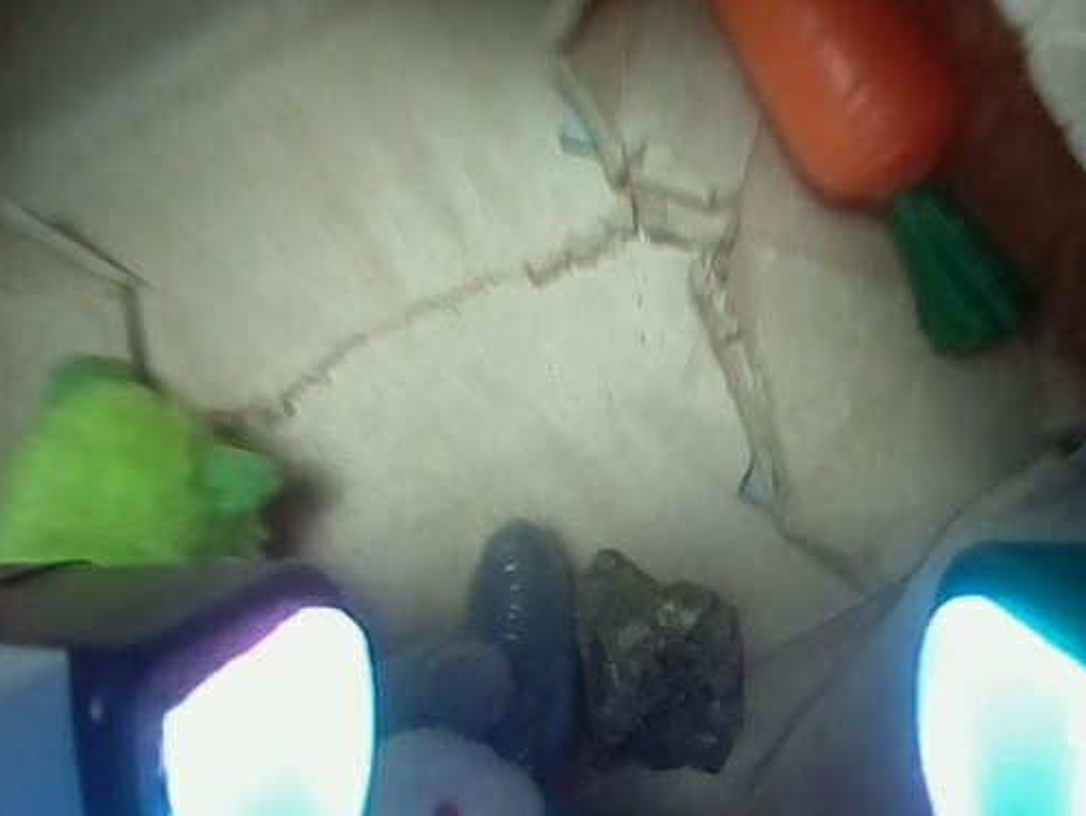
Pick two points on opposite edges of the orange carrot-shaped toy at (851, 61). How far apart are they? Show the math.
Actual size ≈ 2.8 cm
Edge pixels: (766, 110), (912, 28)
Size in pixels = √((912 − 766)² + (110 − 28)²) = 167 px
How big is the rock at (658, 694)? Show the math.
Actual size ≈ 3.1 cm
Edge pixels: (658, 585), (658, 769)
Size in pixels = 769 − 585 = 184 px
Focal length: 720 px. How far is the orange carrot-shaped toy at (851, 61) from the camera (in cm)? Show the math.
Depth = focal length × actual size ÷ size in pixels = 720 × 2.8 ÷ 167 = 12.1 cm
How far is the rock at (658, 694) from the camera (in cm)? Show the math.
Depth = focal length × actual size ÷ size in pixels = 720 × 3.1 ÷ 184 = 12.1 cm
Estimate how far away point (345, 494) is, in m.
0.14
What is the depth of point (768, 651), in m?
0.14
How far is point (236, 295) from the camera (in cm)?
14.4
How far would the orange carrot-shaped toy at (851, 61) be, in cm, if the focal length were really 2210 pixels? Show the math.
Depth = focal length × actual size ÷ size in pixels = 2210 × 2.8 ÷ 167 = 37.1 cm
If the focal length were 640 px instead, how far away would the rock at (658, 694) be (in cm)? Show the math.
Depth = focal length × actual size ÷ size in pixels = 640 × 3.1 ÷ 184 = 10.8 cm
